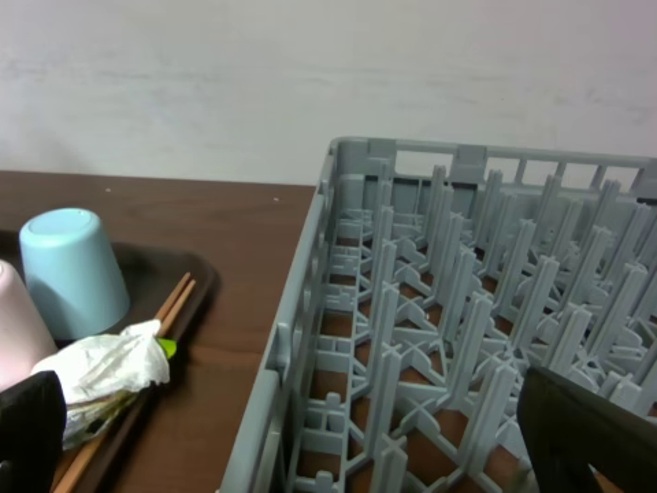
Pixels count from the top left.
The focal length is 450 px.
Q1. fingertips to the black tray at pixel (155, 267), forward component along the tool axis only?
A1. about 30.8 cm

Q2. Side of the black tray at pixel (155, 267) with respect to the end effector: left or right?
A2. left

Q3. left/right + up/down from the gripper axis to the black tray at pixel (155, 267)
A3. 13.5 cm left, 12.7 cm down

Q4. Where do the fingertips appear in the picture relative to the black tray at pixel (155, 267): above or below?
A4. below

